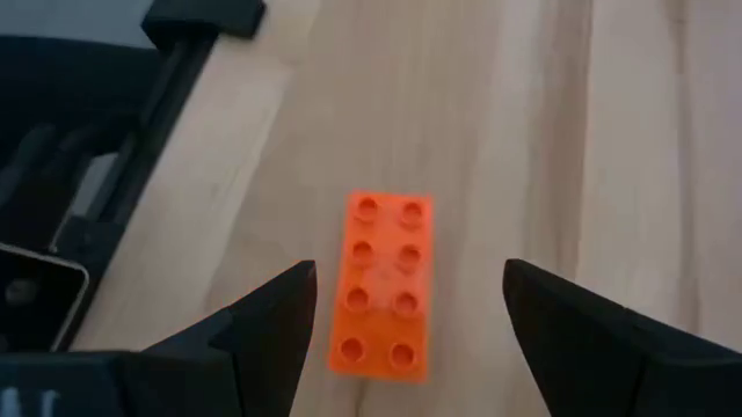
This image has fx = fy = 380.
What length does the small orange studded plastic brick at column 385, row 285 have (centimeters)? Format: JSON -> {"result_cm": 6.3}
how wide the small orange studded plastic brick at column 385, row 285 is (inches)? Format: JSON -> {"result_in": 1.2}
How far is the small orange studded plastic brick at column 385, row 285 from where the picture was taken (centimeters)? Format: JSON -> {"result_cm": 12.8}
